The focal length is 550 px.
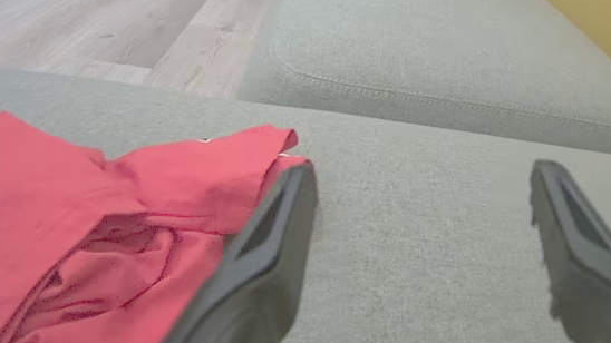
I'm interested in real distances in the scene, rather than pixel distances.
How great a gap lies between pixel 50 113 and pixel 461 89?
40.6 cm

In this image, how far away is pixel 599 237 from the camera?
7.8 centimetres

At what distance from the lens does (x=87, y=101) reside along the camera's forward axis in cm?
42.9

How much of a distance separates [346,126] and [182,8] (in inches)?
53.81

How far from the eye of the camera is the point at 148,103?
0.443 metres

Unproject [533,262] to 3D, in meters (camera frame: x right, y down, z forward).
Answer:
(0.130, 0.053, 0.299)

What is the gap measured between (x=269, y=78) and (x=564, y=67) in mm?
386

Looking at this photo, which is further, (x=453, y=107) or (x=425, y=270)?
(x=453, y=107)

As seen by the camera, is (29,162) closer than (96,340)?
No

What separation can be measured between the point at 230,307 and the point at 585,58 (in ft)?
2.616

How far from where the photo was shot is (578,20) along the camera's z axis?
3.339 ft

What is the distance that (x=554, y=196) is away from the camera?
0.087 metres

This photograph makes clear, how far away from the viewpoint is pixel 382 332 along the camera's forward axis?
10.05 inches

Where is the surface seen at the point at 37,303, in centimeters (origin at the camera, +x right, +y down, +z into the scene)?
(-9.5, 4.7, 22.2)

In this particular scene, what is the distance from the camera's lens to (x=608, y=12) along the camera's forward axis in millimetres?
907

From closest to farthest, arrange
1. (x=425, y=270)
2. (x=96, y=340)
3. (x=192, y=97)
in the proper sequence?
(x=96, y=340), (x=425, y=270), (x=192, y=97)

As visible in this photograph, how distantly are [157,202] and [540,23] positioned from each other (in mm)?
744

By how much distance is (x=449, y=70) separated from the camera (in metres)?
0.626

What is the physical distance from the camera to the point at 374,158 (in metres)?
0.389

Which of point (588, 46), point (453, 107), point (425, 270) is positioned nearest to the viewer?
point (425, 270)

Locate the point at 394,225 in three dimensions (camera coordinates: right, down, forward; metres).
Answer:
(0.052, 0.032, 0.318)

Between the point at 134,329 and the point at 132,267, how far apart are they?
25mm

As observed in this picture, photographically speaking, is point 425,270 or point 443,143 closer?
point 425,270
